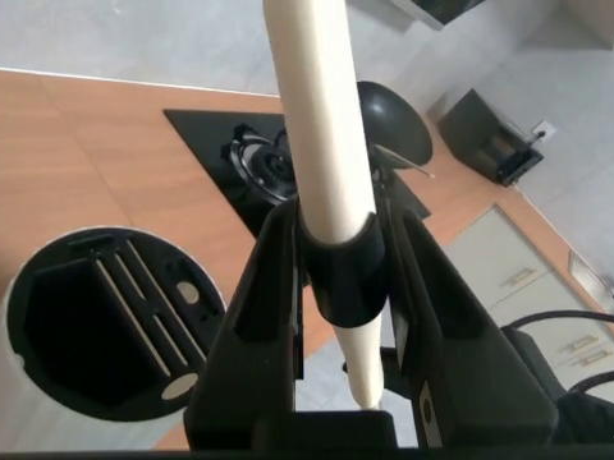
Tell me how far into the scene the black hob near (248, 146) sits, measured from the camera. [inches] -> 30 inches
closest to cam between the surface at (96, 281) and the surface at (197, 137)? -> the surface at (96, 281)
In terms of distance from the camera, by what margin does the surface at (543, 162) exceed the surface at (546, 297), in inches? -> 14 inches
Is it the case that the surface at (486, 230) is closer to the camera than the surface at (127, 68)? -> nope
How far is the surface at (528, 88) from where the picture was taken, in inches? -> 75 inches
